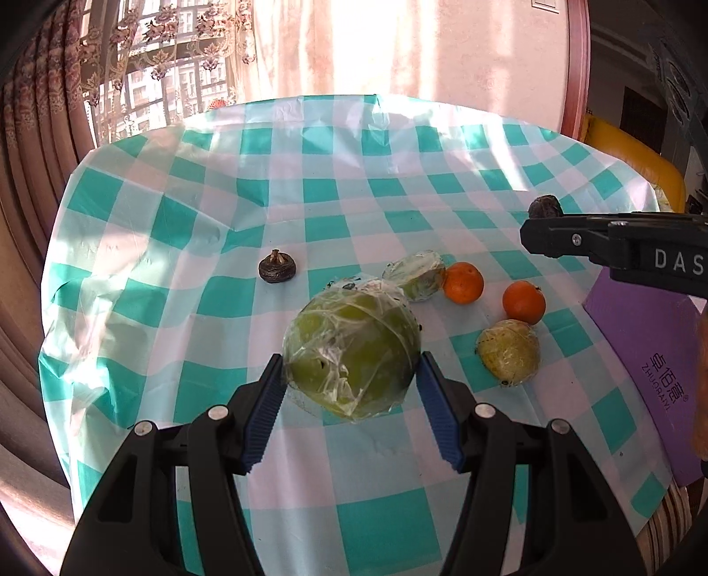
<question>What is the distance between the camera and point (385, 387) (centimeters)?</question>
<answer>10 centimeters.</answer>
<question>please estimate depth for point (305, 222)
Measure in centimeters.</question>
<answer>37 centimeters.</answer>
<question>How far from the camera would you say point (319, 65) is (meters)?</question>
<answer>0.71 meters.</answer>
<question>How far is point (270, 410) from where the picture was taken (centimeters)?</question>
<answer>9 centimeters.</answer>
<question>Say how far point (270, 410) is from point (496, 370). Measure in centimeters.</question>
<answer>18 centimeters.</answer>
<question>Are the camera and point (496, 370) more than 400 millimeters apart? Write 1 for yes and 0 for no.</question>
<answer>0</answer>
